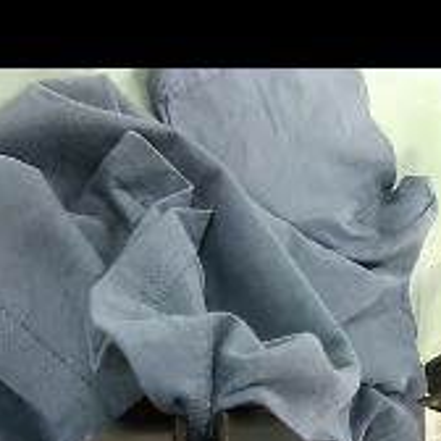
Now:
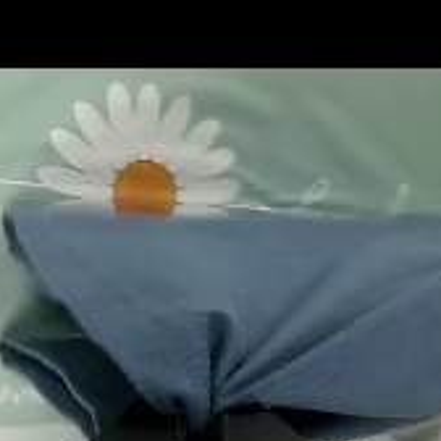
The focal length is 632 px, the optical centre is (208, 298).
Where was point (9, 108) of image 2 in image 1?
out of view
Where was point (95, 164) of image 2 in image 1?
out of view
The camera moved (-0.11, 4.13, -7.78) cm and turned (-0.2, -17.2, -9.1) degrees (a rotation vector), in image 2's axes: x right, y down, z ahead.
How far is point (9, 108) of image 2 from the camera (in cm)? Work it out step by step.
Match in image 1: out of view, so can't triangulate
Depth by eye ~ 31.6 cm
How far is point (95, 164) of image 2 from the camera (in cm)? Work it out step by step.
Match in image 1: out of view, so can't triangulate
Depth by eye ~ 33.7 cm
